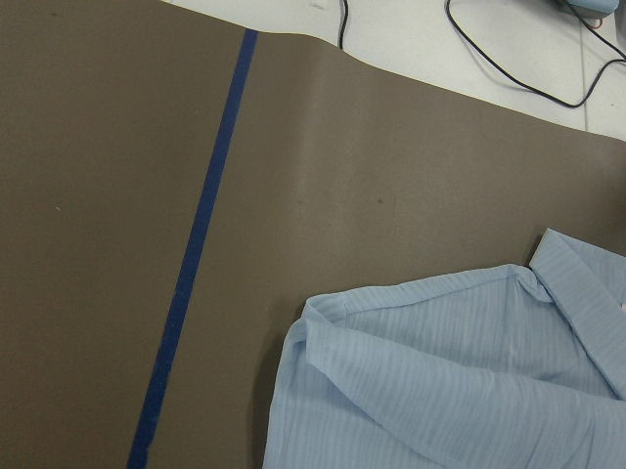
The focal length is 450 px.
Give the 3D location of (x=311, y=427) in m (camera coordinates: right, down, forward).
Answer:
(-0.001, 0.115, 0.275)

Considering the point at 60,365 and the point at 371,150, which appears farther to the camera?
the point at 371,150

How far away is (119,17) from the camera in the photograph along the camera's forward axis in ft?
1.079

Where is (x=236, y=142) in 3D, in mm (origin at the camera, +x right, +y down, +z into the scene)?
(-54, -67, 321)

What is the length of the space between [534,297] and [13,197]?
0.358m

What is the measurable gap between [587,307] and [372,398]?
0.189 metres

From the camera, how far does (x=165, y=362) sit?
10.49 inches

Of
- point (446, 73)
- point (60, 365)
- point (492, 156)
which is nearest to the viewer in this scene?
point (60, 365)

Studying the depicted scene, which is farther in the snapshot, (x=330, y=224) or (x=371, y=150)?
(x=371, y=150)

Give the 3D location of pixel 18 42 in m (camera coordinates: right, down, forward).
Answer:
(-0.199, -0.131, 0.304)

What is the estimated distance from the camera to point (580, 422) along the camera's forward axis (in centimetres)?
31.9

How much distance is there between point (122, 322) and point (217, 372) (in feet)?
0.207

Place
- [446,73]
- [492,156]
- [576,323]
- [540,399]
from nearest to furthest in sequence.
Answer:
[540,399], [576,323], [492,156], [446,73]

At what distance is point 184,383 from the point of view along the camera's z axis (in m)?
0.265

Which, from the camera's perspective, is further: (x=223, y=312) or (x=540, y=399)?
(x=540, y=399)

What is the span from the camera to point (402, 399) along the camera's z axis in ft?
0.953

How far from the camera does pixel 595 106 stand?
569mm

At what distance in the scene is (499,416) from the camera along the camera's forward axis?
0.305 metres

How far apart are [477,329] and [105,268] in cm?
25.1

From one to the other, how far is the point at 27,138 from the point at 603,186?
443 mm

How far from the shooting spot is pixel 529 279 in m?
0.340

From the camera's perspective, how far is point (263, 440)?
267mm

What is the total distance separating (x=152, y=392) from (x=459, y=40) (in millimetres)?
508
